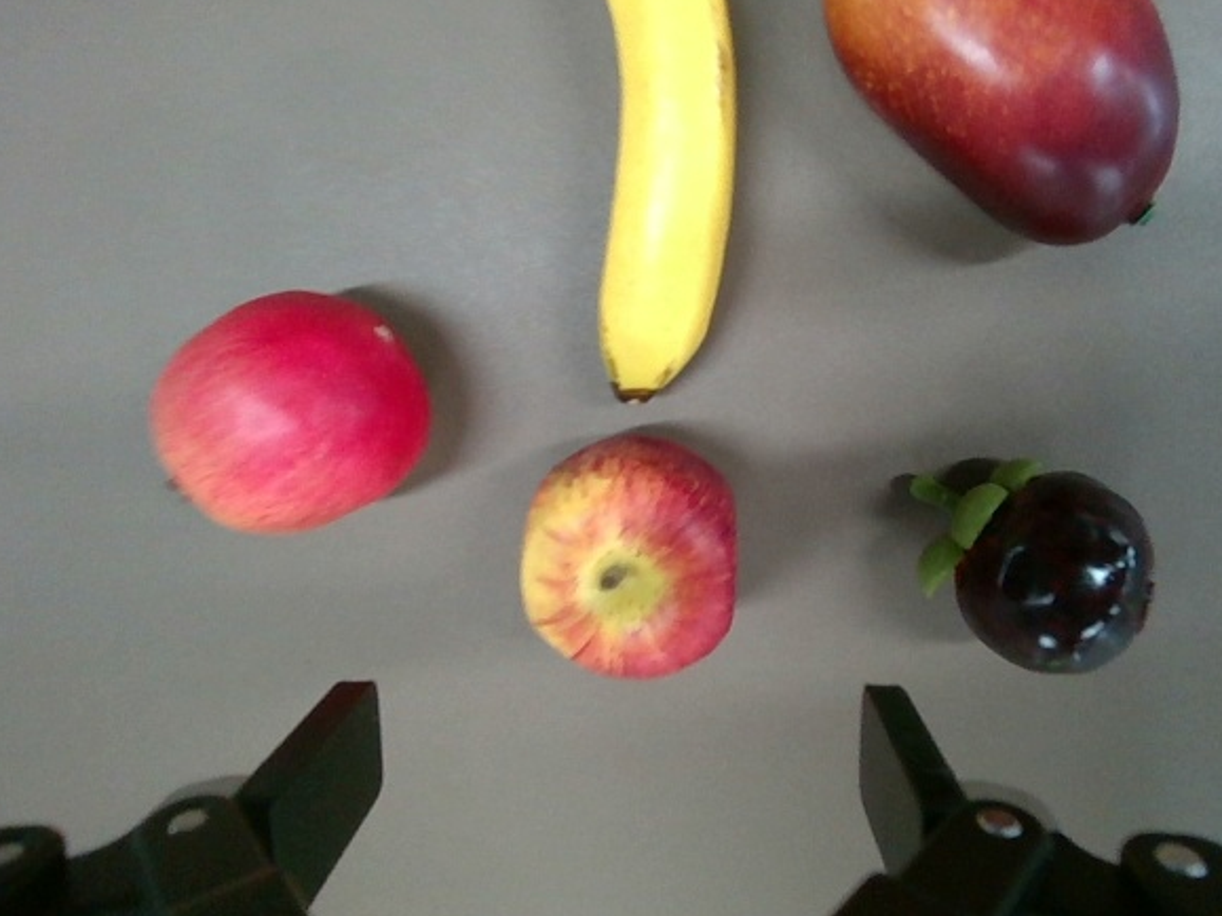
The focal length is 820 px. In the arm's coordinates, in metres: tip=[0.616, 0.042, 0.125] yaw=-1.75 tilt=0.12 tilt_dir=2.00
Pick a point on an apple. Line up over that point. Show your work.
Apple: at (629, 537)
Going straight down, the gripper lands at: (662, 593)
Gap right in the image ≈ -0.009 m
Gap up in the image ≈ 0.017 m
Image right, in the arm's axes = (cos(yaw), sin(yaw)) = (cos(-1.75), sin(-1.75)) = (-0.178, -0.984)
Image up, in the arm's axes = (-sin(yaw), cos(yaw)) = (0.984, -0.178)
Move = gap right × image right + gap up × image up = -0.009 × (-0.178, -0.984) + 0.017 × (0.984, -0.178) = (0.018, 0.006) m
Target = tip + move = (0.616, 0.042) + (0.018, 0.006) = (0.634, 0.048) m
Distance to move = √(0.018² + 0.006²) = 0.019 m
Lined up already (within 0.02 m)? 0.019 < 0.02, so yes
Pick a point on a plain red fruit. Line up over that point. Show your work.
Plain red fruit: at (292, 410)
Going straight down, the gripper lands at: (662, 593)
Gap right in the image ≈ -0.103 m
Gap up in the image ≈ 0.057 m
Image right, in the arm's axes = (cos(yaw), sin(yaw)) = (cos(-1.75), sin(-1.75)) = (-0.178, -0.984)
Image up, in the arm's axes = (-sin(yaw), cos(yaw)) = (0.984, -0.178)
Move = gap right × image right + gap up × image up = -0.103 × (-0.178, -0.984) + 0.057 × (0.984, -0.178) = (0.074, 0.091) m
Target = tip + move = (0.616, 0.042) + (0.074, 0.091) = (0.690, 0.133) m
Distance to move = √(0.074² + 0.091²) = 0.117 m
Lined up already (within 0.02 m)? 0.117 ≥ 0.02, so no
